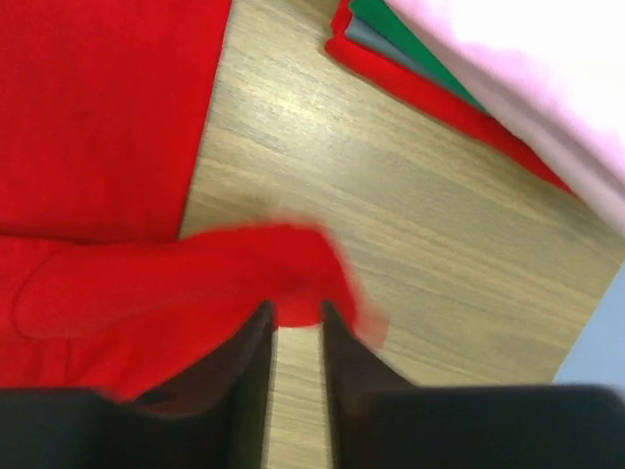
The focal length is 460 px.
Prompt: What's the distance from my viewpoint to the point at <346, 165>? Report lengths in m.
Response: I'd say 0.253 meters.

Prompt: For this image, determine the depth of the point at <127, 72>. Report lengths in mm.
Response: I'd say 215 millimeters.

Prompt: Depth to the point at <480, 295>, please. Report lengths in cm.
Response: 29.5 centimeters.

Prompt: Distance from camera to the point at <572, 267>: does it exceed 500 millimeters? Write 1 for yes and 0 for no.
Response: 0

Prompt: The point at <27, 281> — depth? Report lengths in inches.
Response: 8.5 inches from the camera.

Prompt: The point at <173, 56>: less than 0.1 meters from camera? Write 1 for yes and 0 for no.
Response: 0

